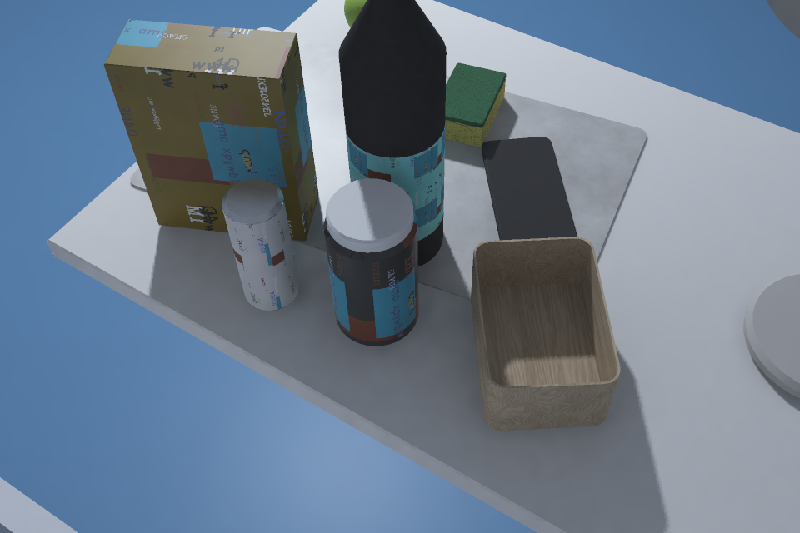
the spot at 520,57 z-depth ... 111.8 centimetres.
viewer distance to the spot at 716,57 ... 253.5 centimetres.
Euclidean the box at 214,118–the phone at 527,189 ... 33.2 centimetres.
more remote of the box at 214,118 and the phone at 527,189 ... The phone.
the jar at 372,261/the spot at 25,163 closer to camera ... The jar at 372,261.
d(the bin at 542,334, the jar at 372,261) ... 19.6 centimetres.
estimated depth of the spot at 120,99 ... 82.8 centimetres.
